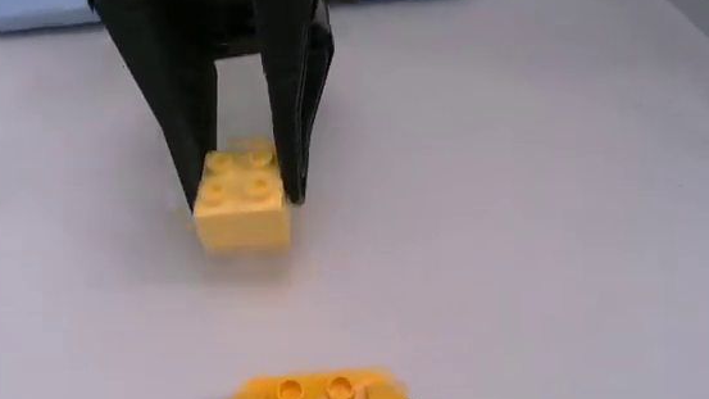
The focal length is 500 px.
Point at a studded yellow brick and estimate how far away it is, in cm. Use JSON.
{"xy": [241, 209], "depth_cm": 17.5}
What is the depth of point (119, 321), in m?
0.207
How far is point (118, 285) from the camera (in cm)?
21.8
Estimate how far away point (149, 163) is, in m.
0.264
